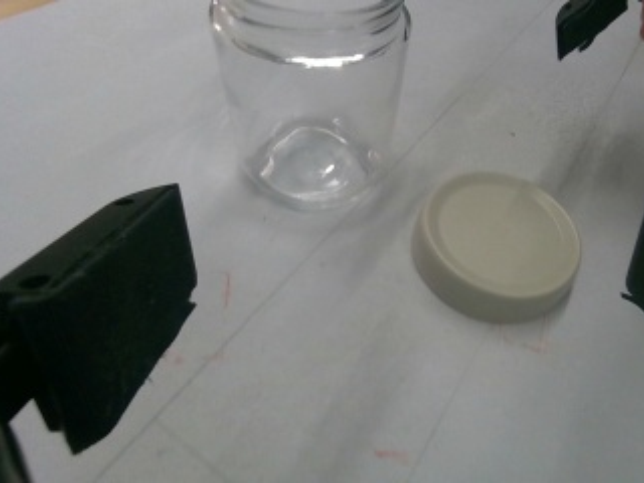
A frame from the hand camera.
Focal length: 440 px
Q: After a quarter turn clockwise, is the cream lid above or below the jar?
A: below
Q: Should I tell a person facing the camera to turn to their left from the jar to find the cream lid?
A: yes
